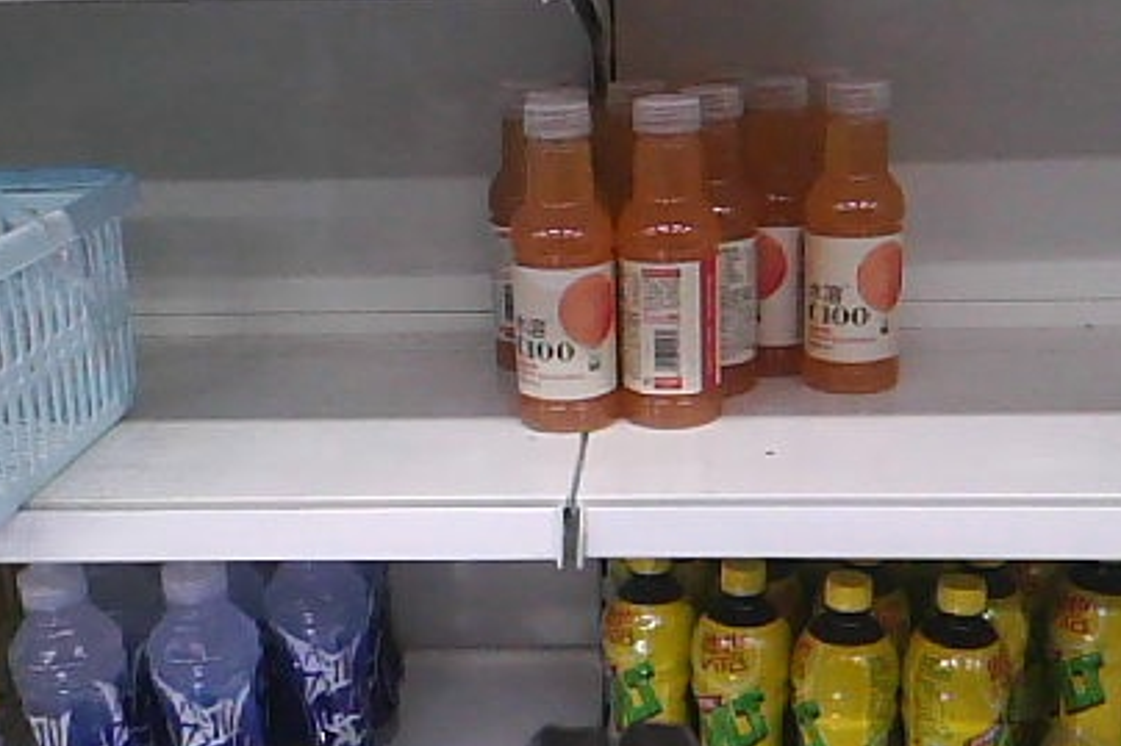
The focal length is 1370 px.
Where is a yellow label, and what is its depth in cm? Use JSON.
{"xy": [645, 636], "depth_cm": 91.3}
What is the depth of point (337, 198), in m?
1.048
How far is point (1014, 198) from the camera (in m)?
1.016
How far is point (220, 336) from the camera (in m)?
1.076
